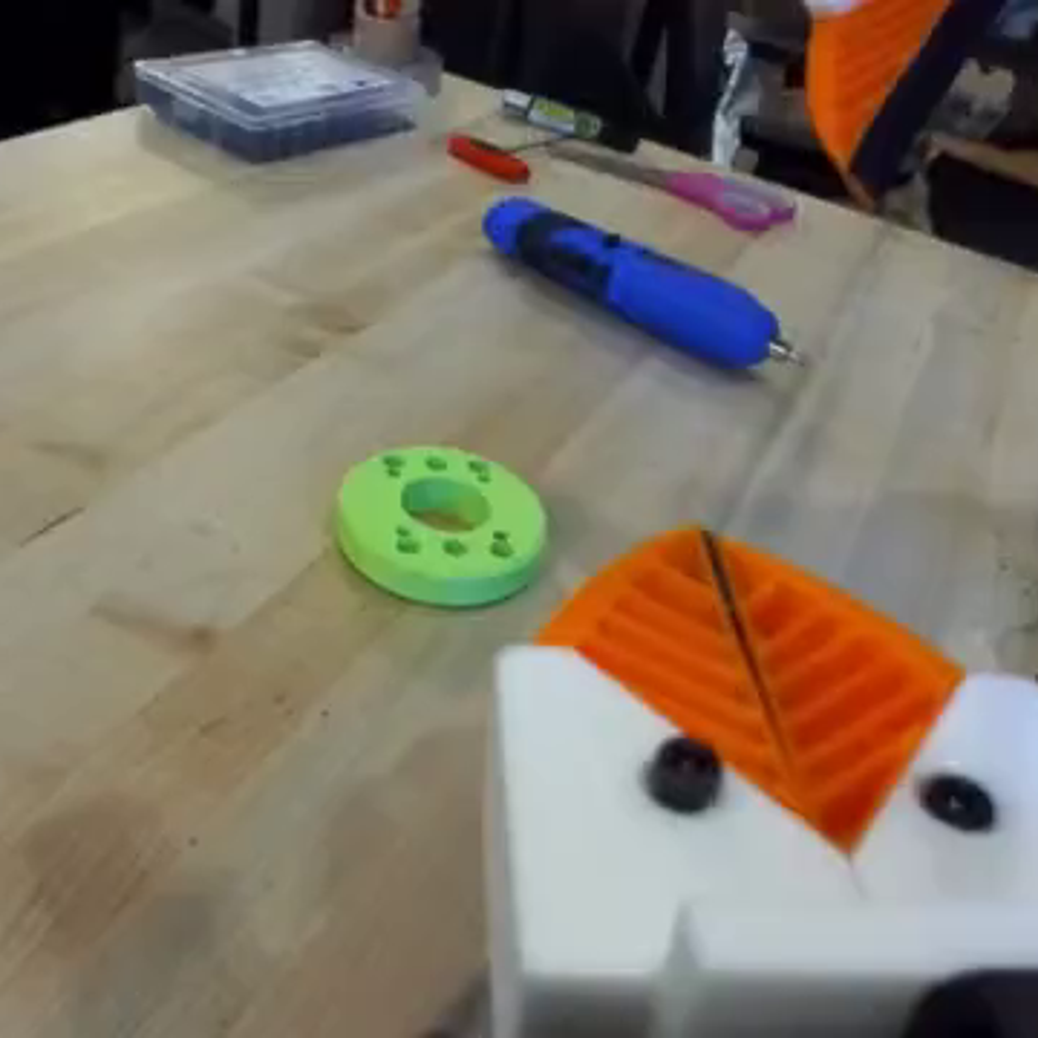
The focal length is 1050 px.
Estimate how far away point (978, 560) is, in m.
0.514
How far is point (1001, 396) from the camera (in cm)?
67.0
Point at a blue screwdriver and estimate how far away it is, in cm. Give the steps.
Location: (632, 278)
Edges: (619, 318), (653, 251)
Apparent size = √((653 − 619)² + (318 − 251)²) = 75 px
Physical size ≈ 4.4 cm
Distance = focal length × physical size / apparent size = 1050 × 4.4 / 75 = 61.6 cm
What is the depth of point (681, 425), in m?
0.568
